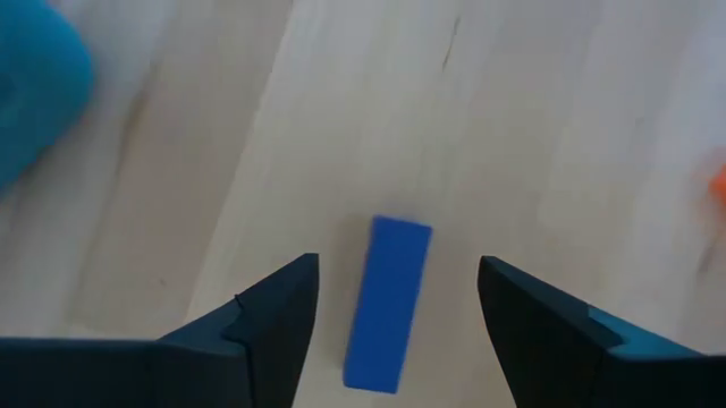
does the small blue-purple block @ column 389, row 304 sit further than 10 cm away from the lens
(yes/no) yes
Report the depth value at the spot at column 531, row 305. ~7.6 cm
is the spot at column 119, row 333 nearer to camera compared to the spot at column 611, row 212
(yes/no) yes
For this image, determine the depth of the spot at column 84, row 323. ~16.0 cm
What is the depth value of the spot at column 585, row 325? ~6.4 cm
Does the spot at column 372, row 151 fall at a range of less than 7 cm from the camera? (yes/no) no
